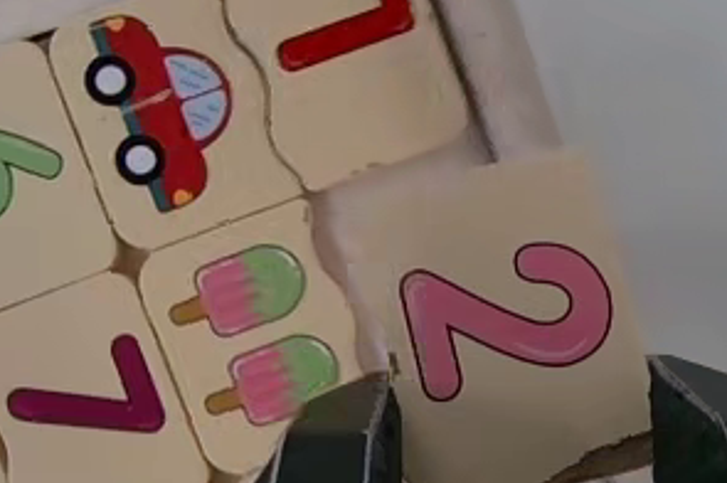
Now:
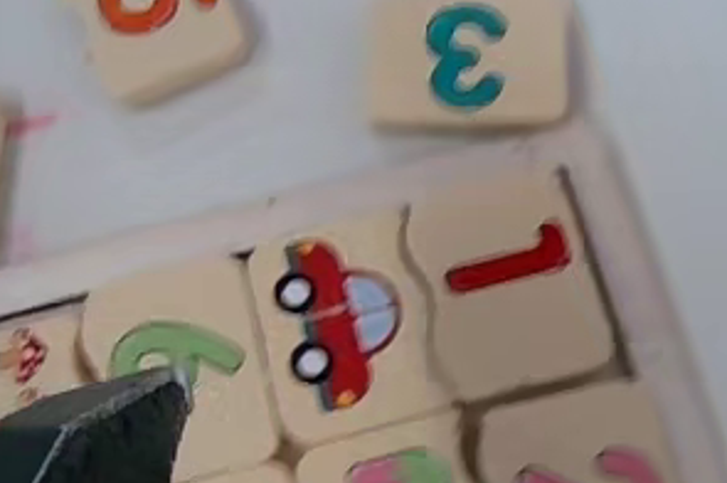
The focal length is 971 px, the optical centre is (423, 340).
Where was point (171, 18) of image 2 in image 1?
out of view
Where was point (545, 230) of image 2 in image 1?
out of view
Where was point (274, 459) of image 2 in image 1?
[114, 269]
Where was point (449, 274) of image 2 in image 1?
[282, 48]
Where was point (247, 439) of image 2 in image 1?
[81, 251]
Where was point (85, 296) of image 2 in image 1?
out of view
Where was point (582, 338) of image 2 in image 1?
[436, 112]
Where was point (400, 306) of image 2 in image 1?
[230, 88]
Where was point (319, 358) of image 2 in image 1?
[147, 154]
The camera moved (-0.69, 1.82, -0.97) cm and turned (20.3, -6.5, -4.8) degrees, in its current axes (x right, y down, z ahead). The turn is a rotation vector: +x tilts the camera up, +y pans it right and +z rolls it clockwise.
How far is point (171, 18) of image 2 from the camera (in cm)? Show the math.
Match in image 1: out of view, so can't triangulate
Estimated depth ~ 17.3 cm
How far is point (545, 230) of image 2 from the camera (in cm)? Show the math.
Match in image 1: out of view, so can't triangulate
Estimated depth ~ 15.6 cm
